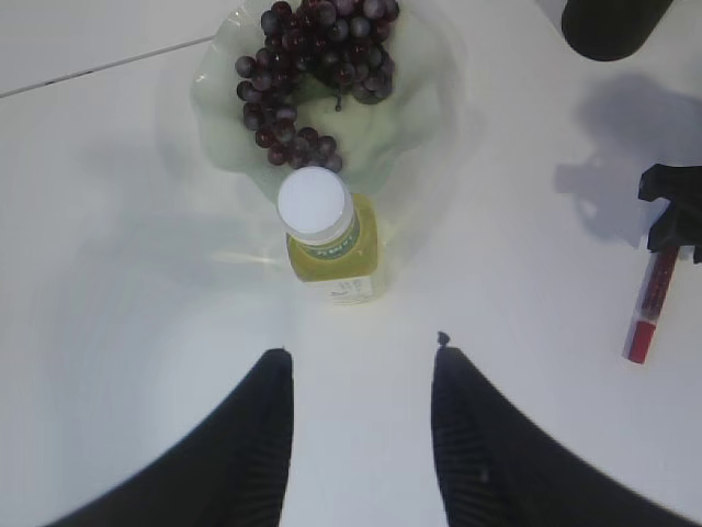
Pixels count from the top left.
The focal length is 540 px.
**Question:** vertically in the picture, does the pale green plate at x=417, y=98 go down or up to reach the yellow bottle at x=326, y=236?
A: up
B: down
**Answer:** B

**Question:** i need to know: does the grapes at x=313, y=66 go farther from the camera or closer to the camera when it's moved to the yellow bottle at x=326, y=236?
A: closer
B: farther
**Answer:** A

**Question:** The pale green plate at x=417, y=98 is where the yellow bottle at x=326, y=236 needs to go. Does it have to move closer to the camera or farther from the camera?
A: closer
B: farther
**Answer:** B

